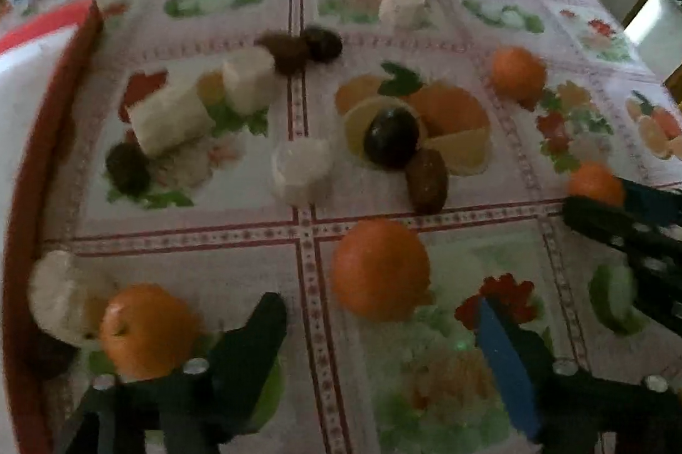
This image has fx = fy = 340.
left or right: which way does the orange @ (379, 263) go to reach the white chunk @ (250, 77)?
left
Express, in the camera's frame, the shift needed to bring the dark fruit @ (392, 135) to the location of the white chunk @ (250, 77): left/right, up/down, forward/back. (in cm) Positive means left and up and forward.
[6.2, 2.6, -1.0]
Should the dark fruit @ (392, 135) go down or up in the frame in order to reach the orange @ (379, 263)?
down
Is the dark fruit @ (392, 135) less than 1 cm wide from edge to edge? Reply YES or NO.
NO
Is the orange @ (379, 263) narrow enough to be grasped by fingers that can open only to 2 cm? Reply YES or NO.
NO
